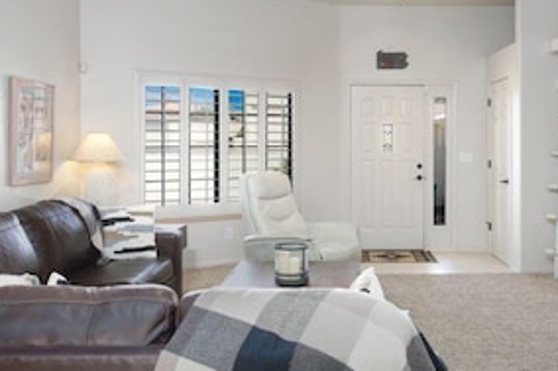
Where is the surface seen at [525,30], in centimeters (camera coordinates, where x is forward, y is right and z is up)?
(520, 236, 149)

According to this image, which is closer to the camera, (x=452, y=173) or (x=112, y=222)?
(x=112, y=222)

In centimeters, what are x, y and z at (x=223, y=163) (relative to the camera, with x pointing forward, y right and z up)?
(600, -55, 24)

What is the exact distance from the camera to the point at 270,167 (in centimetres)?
627

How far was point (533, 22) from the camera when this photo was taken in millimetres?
5182

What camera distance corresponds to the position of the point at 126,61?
5548mm

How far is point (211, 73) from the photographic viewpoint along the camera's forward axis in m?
5.89

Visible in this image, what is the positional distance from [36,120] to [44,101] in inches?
8.0

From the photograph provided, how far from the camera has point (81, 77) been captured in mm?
5413

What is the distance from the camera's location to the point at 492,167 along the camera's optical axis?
6.36 m

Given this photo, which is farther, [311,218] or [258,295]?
[311,218]

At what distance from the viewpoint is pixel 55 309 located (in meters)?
1.49

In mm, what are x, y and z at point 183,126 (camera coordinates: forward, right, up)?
(5846, -927, 609)

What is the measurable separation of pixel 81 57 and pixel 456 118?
13.2ft

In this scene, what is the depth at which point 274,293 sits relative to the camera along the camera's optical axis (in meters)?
1.48

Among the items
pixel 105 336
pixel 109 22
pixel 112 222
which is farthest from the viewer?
pixel 109 22

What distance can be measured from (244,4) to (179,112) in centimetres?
132

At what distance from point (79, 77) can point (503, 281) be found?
14.0 ft

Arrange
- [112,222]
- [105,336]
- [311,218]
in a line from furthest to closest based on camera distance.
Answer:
[311,218] → [112,222] → [105,336]

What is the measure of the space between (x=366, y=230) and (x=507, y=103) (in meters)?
2.12

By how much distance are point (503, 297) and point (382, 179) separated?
2.31 meters

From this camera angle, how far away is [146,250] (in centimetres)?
431

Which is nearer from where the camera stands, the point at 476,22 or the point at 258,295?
the point at 258,295
